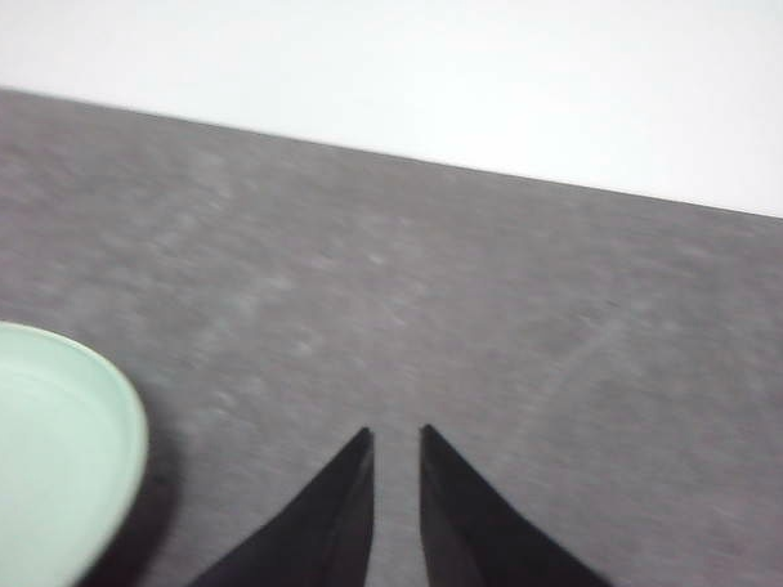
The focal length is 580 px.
Operator: What is the depth gap between the gripper fingertips and the plate @ (58, 430), along the approach direction only in inches?
Robot: About 4.9 inches
Operator: how far left or right do the fingers have to go to be in line with the plate @ (58, 430)
(in inches)
Robot: Left by 6.1 inches
